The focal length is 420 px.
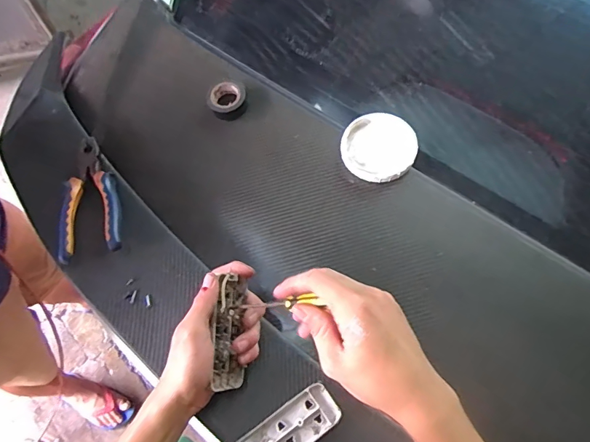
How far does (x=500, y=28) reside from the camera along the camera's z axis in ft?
1.918

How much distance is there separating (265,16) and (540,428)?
66.0 centimetres

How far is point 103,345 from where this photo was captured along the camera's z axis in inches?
52.79

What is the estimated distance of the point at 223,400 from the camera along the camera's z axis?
43.8cm

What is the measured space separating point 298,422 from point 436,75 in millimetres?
479

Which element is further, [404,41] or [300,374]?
[404,41]

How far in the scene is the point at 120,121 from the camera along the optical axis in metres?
0.602

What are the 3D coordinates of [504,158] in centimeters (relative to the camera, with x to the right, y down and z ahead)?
(27.1, -8.0, 55.5)

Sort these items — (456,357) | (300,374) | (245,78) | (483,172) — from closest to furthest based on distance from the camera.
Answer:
(300,374), (456,357), (483,172), (245,78)

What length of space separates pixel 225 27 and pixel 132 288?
0.439m

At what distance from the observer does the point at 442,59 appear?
1.952ft

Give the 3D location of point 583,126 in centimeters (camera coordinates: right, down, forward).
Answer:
(35.8, -11.7, 53.5)

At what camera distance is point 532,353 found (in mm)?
487

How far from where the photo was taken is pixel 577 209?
51.4cm

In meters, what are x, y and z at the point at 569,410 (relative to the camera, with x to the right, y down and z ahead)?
(0.299, 0.207, 0.470)

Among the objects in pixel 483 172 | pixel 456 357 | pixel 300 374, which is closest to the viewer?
pixel 300 374

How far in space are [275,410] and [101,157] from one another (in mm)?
376

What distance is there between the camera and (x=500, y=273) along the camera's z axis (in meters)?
0.498

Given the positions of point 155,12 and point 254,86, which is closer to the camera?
point 254,86

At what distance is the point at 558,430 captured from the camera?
46.8 centimetres

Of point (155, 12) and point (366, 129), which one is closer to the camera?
point (366, 129)

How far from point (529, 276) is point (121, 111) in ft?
1.896

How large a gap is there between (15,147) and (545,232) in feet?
2.268
